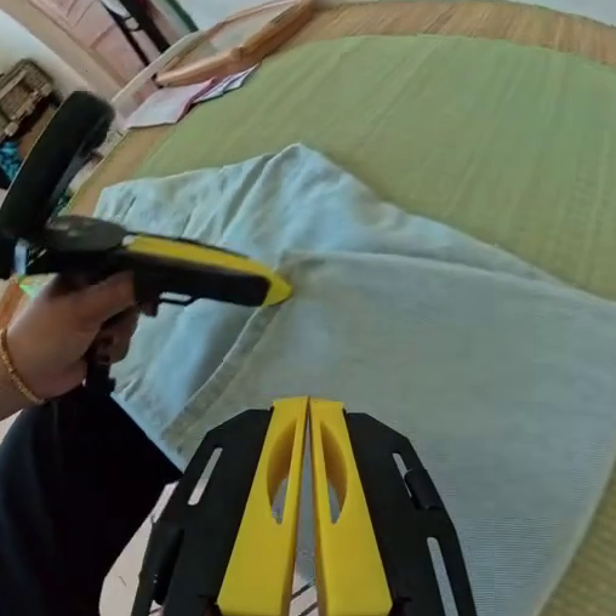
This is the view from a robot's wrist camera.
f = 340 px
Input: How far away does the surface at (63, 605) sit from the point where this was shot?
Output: 20.4 centimeters
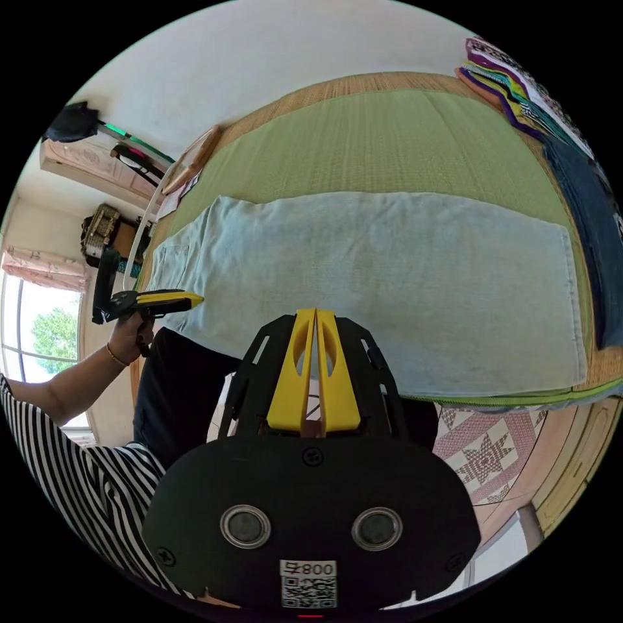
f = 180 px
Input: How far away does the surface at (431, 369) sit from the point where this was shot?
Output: 18.7 centimeters
